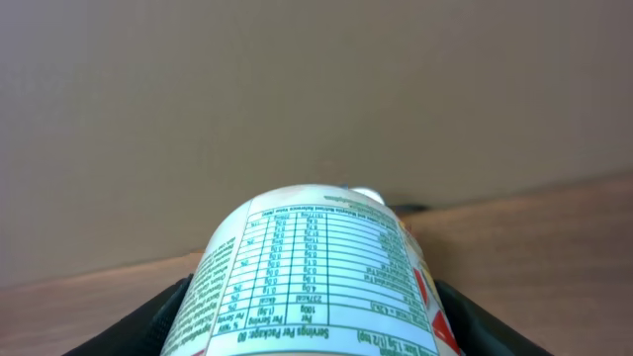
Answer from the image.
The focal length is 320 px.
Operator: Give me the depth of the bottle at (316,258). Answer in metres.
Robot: The bottle at (316,258) is at a depth of 0.067 m.
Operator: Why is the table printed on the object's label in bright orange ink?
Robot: The table on the label is printed in dark green ink, not bright orange.
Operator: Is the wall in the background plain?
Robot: Yes, it is plain.
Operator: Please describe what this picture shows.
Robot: The picture shows a rounded, mostly white container with an upside-down printed nutrition table, held close to the camera between dark gripper parts, with a brown surface and a plain wall behind it.
